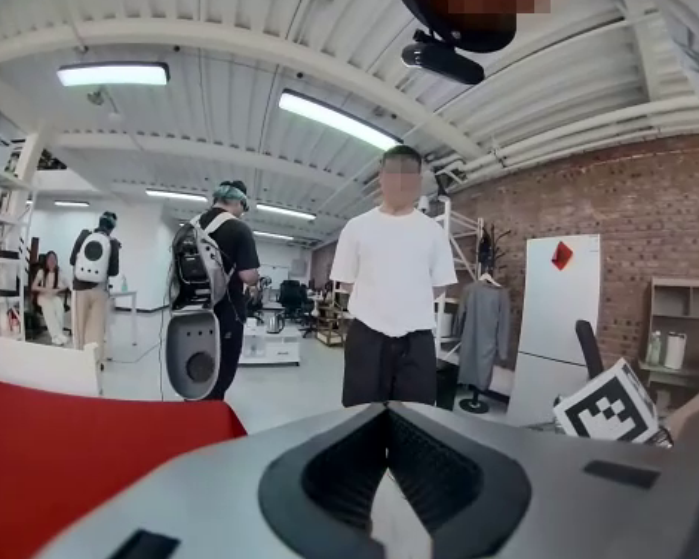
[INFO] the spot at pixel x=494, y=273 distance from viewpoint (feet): 5.8
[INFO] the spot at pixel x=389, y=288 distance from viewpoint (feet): 2.8
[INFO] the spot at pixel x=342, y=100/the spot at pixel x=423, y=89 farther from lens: spot at pixel x=342, y=100
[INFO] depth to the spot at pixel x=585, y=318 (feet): 3.0
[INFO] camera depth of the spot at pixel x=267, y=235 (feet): 17.5
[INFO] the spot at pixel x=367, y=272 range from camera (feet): 2.9
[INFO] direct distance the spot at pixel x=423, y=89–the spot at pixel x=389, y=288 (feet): 6.6
